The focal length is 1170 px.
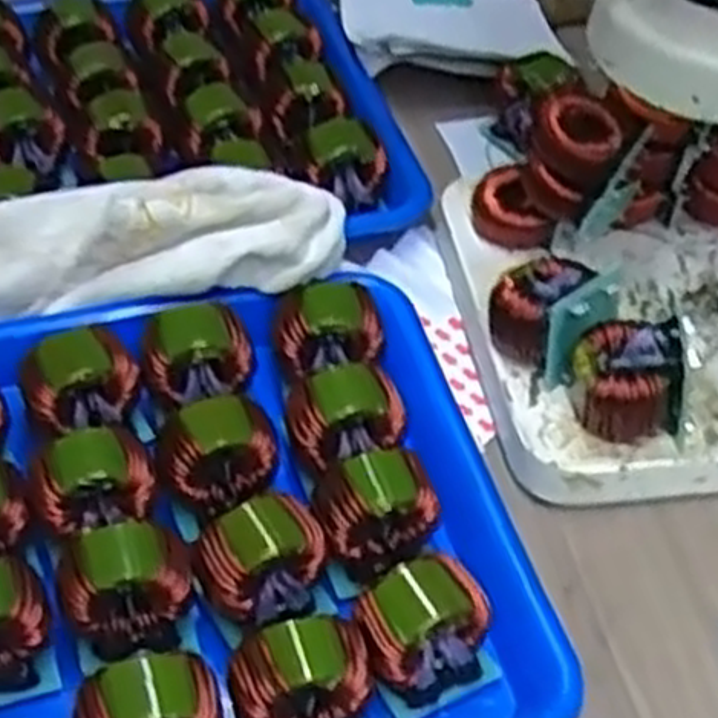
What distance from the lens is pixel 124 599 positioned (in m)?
0.427

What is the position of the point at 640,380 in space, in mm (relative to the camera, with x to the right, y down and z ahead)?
(113, 9, 483)

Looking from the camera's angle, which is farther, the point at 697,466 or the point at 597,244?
the point at 597,244

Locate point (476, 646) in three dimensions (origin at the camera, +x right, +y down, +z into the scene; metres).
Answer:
(0.044, 0.107, 0.433)

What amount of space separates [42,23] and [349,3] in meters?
0.190

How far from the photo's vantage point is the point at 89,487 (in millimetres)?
445

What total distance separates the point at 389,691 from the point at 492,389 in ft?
0.525

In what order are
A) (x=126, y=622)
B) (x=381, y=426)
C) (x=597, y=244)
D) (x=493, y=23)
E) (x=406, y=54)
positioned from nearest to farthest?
(x=126, y=622), (x=381, y=426), (x=597, y=244), (x=406, y=54), (x=493, y=23)

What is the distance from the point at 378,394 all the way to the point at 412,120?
0.277m

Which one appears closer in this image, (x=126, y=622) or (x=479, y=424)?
(x=126, y=622)

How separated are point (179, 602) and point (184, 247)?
17.4cm

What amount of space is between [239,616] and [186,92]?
328mm

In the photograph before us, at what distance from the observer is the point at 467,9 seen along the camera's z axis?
75.7 cm

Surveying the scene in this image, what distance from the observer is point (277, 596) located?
0.449 meters

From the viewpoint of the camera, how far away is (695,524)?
1.684ft

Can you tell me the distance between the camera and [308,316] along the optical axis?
20.30 inches

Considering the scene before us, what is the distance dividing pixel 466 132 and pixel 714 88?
286 millimetres

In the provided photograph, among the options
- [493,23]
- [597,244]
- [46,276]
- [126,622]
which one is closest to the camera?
[126,622]

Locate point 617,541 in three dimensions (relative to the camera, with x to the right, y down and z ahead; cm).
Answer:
(11.0, 7.8, 50.6)

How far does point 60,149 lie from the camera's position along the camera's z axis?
24.70 inches

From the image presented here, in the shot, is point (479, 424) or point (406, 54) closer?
point (479, 424)

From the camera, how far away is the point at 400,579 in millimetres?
419

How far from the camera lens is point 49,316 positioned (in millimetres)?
533
